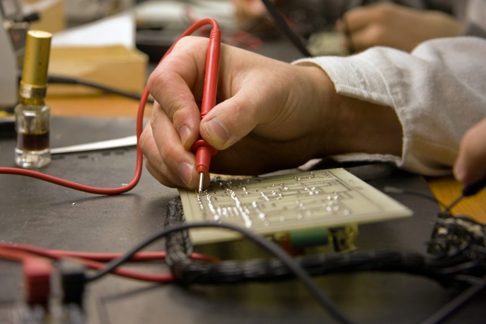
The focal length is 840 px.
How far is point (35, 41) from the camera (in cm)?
64.1
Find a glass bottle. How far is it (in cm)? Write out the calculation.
Pixel: (33, 104)
Edge pixels: (31, 167), (37, 30)
Apparent size = √((37 − 31)² + (167 − 30)²) = 137 px
Physical size ≈ 11.0 cm
Distance from the camera = focal length × physical size ÷ apparent size = 840 × 11.0 ÷ 137 = 67.4 cm
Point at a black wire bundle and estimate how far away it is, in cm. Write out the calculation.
Pixel: (280, 271)
Edge pixels: (167, 255), (459, 269)
Apparent size = √((459 − 167)² + (269 − 255)²) = 292 px
Physical size ≈ 16.3 cm
Distance from the camera = focal length × physical size ÷ apparent size = 840 × 16.3 ÷ 292 = 46.9 cm
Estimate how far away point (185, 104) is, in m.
0.583
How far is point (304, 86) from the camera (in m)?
0.634
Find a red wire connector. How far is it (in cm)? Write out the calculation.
Pixel: (37, 280)
Edge pixels: (35, 257), (38, 304)
Apparent size = √((38 − 35)² + (304 − 257)²) = 47 px
Physical size ≈ 2.4 cm
Distance from the camera = focal length × physical size ÷ apparent size = 840 × 2.4 ÷ 47 = 42.9 cm
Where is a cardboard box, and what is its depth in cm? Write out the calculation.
Pixel: (98, 69)
Edge pixels: (48, 69), (146, 69)
Apparent size = 146 − 48 = 98 px
Physical size ≈ 11.6 cm
Distance from the camera = focal length × physical size ÷ apparent size = 840 × 11.6 ÷ 98 = 99.4 cm
